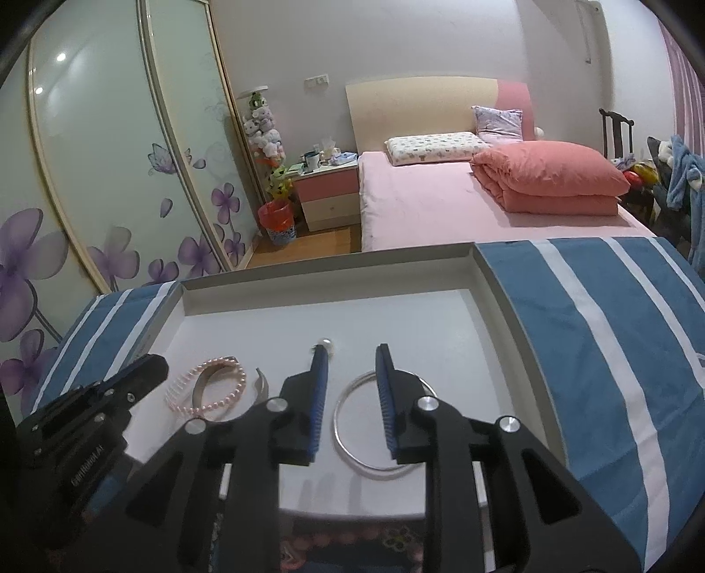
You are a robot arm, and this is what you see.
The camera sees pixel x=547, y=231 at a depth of 31.7 inches.
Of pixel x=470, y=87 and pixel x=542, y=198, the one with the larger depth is pixel x=470, y=87.
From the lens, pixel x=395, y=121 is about 67.2 inches away.
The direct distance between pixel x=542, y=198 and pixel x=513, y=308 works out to 39.4 inches.
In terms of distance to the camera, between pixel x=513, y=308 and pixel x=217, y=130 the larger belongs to pixel x=217, y=130.
